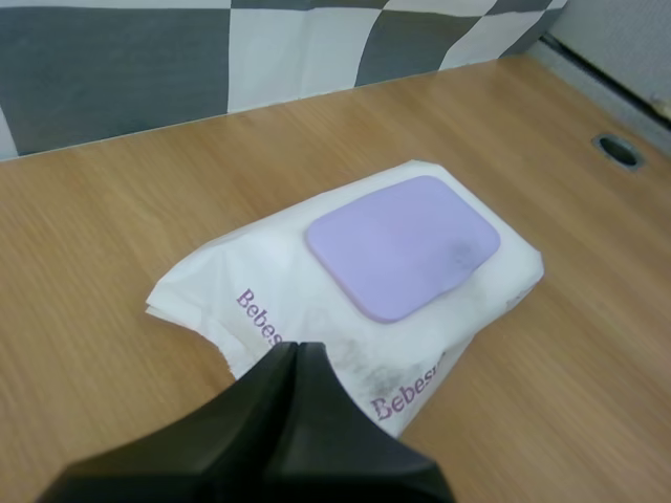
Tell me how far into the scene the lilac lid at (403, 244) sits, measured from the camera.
I'd say 21.2 centimetres.

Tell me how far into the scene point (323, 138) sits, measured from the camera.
I'd say 37.3 centimetres.

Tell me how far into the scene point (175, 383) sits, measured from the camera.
I'd say 21.3 centimetres.

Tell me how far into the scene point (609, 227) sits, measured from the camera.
I'd say 43.1 centimetres.

